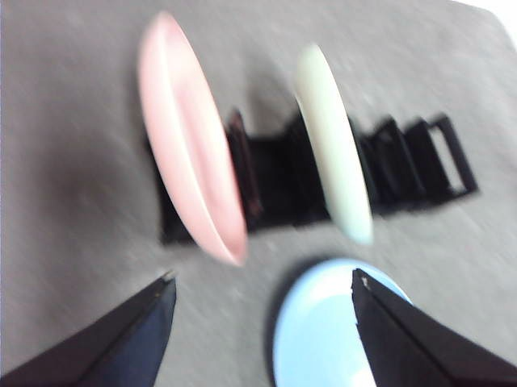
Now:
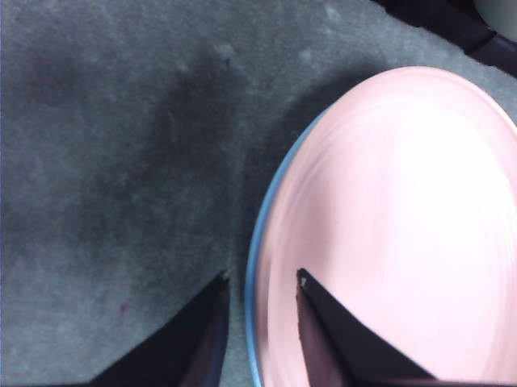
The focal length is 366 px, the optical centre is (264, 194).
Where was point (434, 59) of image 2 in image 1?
[324, 234]
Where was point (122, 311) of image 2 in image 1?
out of view
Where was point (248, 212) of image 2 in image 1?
[268, 357]
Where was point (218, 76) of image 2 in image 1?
[235, 303]
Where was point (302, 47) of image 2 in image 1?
[263, 268]
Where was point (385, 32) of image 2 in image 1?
[296, 236]
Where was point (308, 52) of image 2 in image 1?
[266, 269]
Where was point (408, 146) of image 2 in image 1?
[326, 289]
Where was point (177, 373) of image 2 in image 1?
on the gripper
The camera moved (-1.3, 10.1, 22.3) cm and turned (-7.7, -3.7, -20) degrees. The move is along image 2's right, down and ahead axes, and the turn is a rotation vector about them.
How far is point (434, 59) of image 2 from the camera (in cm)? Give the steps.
Match in image 1: (324, 234)
Lens distortion: small
Corrected for the turn = (324, 234) rotated by (7.7, 3.7, 20) degrees = (339, 208)
Shift in y = 208 − 59 = 149 px
Pixels from centre = 208 − 194 = 14 px
Depth = (focal length × move down − pixels from centre × move ahead) ÷ shift = (366 × 10.1 − 14 × 22.3) ÷ 149 = (3696.6 − 312.2) ÷ 149 = 3384.4 ÷ 149 = 22.7 cm
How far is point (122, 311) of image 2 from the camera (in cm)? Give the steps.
Match in image 1: out of view, so can't triangulate
Estimated depth ≈ 13.5 cm
